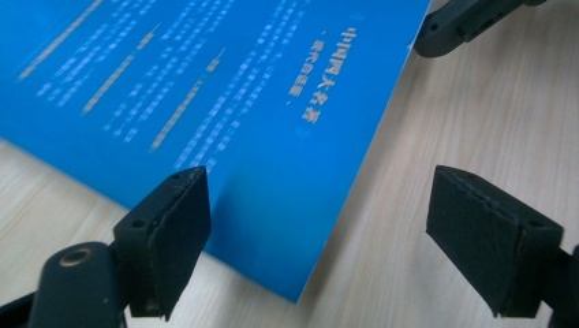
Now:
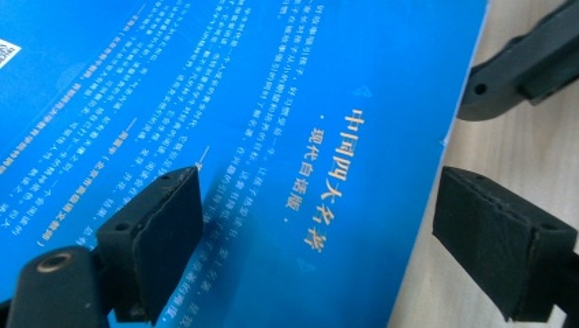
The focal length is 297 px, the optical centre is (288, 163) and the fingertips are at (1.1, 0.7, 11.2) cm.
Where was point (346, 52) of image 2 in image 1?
out of view
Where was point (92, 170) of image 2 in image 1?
[122, 61]
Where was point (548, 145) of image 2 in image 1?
[486, 85]
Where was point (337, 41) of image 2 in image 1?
out of view
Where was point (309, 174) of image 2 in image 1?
[309, 71]
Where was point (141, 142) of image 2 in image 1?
[165, 42]
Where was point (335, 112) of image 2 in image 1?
[334, 29]
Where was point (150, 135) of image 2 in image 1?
[173, 37]
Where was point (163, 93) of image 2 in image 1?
[183, 5]
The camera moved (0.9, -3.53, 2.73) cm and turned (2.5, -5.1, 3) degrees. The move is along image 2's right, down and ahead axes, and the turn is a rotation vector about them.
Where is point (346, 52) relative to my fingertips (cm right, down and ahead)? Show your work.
Same point in image 1: out of view, so can't triangulate
Depth ~ 9.6 cm
Right of the camera = (x - centre x) * depth / focal length = (346 - 288) * 9.6 / 297 = 1.9 cm
Down from the camera = (y - centre y) * depth / focal length = (52 - 163) * 9.6 / 297 = -3.6 cm
Offset = (right, down, depth) - fingertips = (1.9, -3.6, 9.6) - (1.1, 0.7, 11.2) = (0.8, -4.3, -1.6) cm
Is that point where the fingertips would close? no
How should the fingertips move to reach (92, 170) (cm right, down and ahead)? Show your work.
Same point in image 1: (122, 61)
Lens distortion: small
Without the rotation = (122, 61) rotated by (-2.5, 5.1, -3) degrees = (153, 87)
Disparity in y = 87 - 170 = -83 px
Pixels from centre = 87 - 163 = -76 px
Depth = (focal length * move down - pixels from centre * move ahead) / disparity = (297 * (-3.53) - (-76) * 2.73) / (-83) = (-1048.41 - (-207.48)) / (-83) = -840.93 / (-83) = 10.1 cm
Right of the camera = (x - centre x) * depth / focal length = (92 - 288) * 10.1 / 297 = -6.7 cm
Down from the camera = (y - centre y) * depth / focal length = (170 - 163) * 10.1 / 297 = 0.2 cm
Offset = (right, down, depth) - fingertips = (-6.7, 0.2, 10.1) - (1.1, 0.7, 11.2) = (-7.8, -0.5, -1.1) cm
Is that point where the fingertips would close? no
